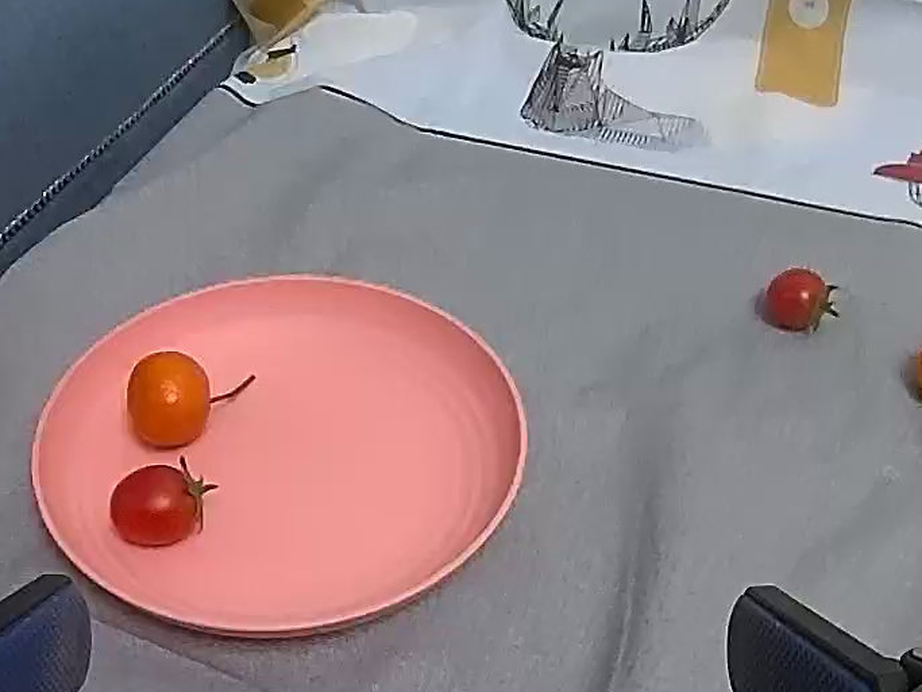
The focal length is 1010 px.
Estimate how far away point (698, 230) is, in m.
0.556
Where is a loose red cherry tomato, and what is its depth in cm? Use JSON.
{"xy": [799, 300], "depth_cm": 48.2}
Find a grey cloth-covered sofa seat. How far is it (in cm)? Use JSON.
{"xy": [556, 665], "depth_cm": 34.5}
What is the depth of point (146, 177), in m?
0.587
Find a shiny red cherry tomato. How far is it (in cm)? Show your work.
Pixel: (154, 506)
Endpoints: (162, 464), (162, 548)
Size in pixels = 548 - 464 = 84 px
Real size ~ 3.2 cm
Depth = focal length * real size / size in pixels = 1010 * 3.2 / 84 = 38.5 cm
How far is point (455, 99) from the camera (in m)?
0.666
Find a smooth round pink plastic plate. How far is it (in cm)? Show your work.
Pixel: (367, 530)
Endpoints: (31, 457), (527, 457)
Size in pixels = 527 - 31 = 496 px
Real size ~ 19.9 cm
Depth = focal length * real size / size in pixels = 1010 * 19.9 / 496 = 40.5 cm
